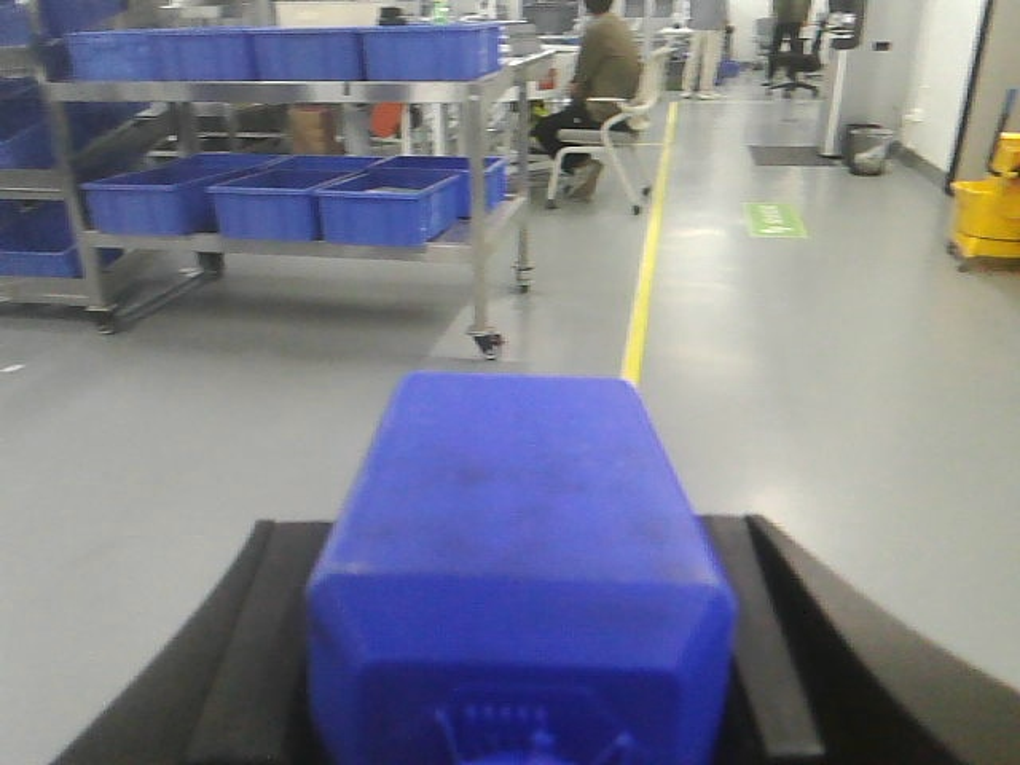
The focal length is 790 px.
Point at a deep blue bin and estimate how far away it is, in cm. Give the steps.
Location: (289, 54)
Edge pixels: (255, 54), (360, 54)
Span in the image = 360 - 255 = 105 px
True span ≈ 31.0 cm
Distance = focal length · true span / span in the image = 790 · 31.0 / 105 = 233.2 cm
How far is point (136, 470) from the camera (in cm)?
204.3
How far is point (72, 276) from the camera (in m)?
2.907
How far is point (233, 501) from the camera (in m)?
1.900
